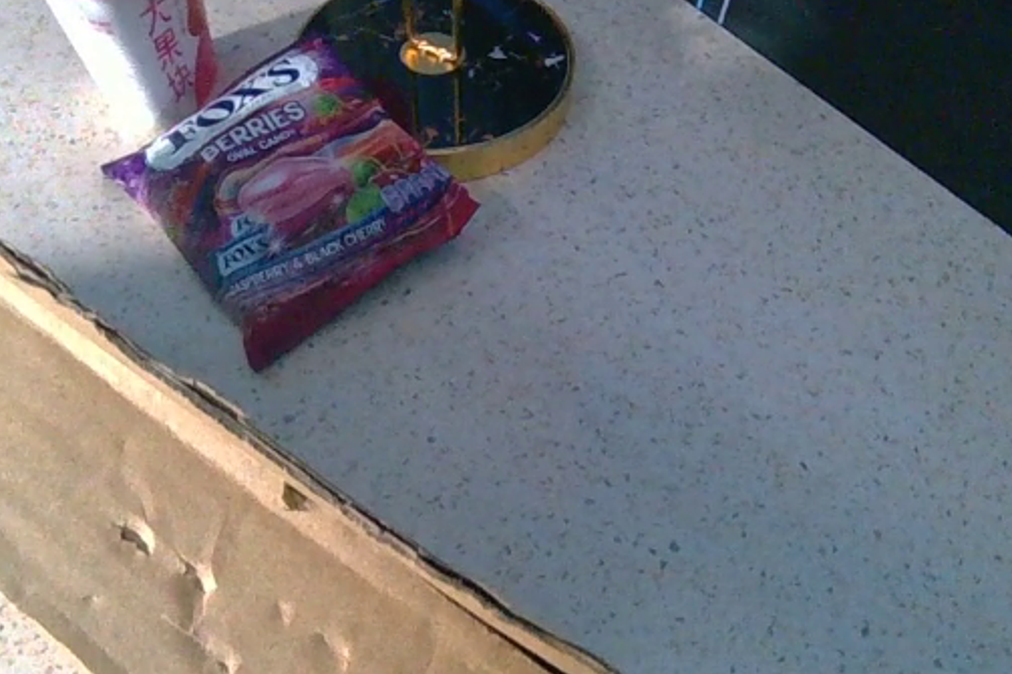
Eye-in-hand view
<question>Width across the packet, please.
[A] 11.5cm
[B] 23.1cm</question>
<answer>[A]</answer>
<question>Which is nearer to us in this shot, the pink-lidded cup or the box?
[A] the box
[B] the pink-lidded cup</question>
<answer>[A]</answer>
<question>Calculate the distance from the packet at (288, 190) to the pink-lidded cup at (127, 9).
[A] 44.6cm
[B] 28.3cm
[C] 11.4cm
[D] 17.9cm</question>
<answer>[C]</answer>
